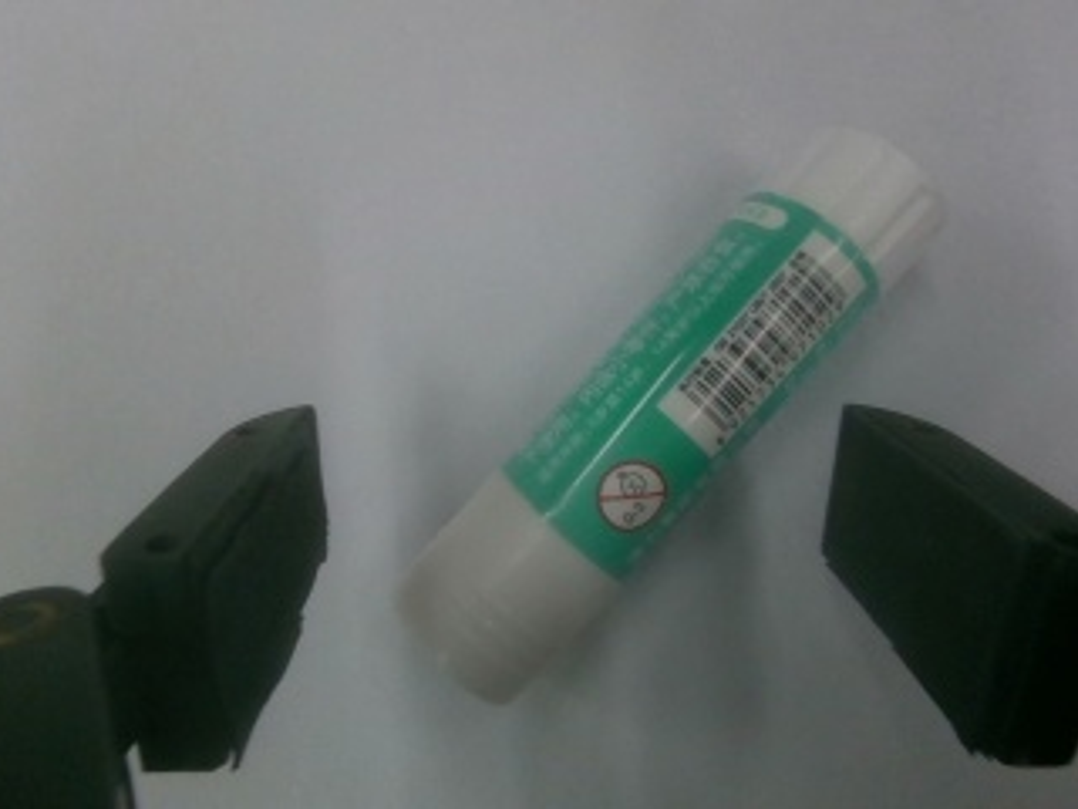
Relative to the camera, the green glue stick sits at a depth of 104 mm.
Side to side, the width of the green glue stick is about 22 mm.
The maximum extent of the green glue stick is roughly 97 mm.
